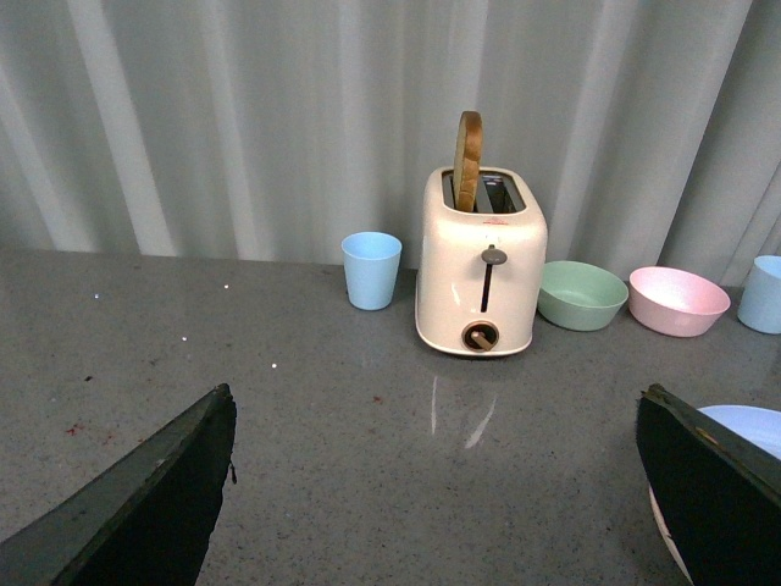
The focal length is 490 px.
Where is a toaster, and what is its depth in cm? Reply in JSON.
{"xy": [483, 253], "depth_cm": 47.0}
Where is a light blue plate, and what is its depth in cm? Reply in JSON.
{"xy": [758, 424], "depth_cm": 44.6}
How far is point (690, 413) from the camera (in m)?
0.088
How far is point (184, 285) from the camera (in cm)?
68.8
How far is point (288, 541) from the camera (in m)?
0.367
